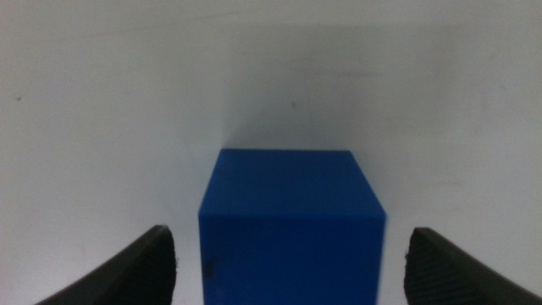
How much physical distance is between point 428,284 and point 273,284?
45mm

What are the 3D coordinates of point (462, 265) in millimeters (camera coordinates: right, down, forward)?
(45, 27, 91)

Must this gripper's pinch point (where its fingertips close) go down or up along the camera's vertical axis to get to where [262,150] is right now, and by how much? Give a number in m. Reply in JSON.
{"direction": "up", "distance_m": 0.032}

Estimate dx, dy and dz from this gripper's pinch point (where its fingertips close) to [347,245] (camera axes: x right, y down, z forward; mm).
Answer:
(17, -3, 1)

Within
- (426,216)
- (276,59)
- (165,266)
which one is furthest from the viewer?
(426,216)

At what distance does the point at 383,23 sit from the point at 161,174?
111 mm

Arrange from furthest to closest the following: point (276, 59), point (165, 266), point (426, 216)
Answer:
point (426, 216) > point (276, 59) > point (165, 266)

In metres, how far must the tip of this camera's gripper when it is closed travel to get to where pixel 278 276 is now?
0.008

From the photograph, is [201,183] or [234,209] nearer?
[234,209]

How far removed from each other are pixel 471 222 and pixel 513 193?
2.2cm

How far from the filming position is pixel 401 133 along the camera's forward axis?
6.40 inches

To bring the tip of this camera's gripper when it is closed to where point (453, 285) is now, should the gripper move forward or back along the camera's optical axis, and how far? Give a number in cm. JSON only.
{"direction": "back", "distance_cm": 2.7}

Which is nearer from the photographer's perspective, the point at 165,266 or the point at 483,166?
the point at 165,266

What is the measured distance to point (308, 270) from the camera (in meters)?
0.119

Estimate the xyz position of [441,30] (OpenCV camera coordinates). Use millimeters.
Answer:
(66, -47, 149)

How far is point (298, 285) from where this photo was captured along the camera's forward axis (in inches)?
4.72

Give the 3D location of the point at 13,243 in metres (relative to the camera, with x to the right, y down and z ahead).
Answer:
(-0.121, 0.043, 0.181)

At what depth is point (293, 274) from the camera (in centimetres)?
11.9

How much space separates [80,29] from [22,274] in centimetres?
12.2

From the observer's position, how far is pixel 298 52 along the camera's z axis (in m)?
0.151

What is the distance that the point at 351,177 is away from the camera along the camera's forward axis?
0.150 metres

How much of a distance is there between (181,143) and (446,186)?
11.7 centimetres

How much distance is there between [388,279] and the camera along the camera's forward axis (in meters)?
0.185

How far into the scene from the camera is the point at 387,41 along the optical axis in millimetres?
151

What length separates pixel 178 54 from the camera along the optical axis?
0.153 meters

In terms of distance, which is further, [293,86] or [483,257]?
[483,257]

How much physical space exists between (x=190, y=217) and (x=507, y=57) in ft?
0.486
